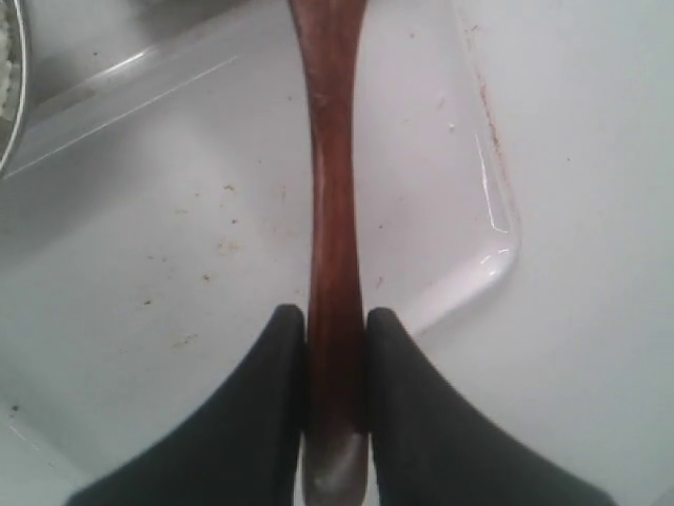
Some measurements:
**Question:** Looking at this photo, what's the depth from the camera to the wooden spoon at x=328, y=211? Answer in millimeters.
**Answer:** approx. 106 millimeters

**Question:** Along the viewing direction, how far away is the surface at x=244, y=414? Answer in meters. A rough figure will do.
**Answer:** approx. 0.07 meters

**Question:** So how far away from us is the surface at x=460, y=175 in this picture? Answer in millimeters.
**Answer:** approx. 293 millimeters

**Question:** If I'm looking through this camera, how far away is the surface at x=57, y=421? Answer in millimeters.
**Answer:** approx. 242 millimeters

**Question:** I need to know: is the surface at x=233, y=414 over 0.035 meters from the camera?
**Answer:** yes

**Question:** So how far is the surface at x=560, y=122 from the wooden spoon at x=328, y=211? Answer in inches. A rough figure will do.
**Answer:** approx. 10 inches

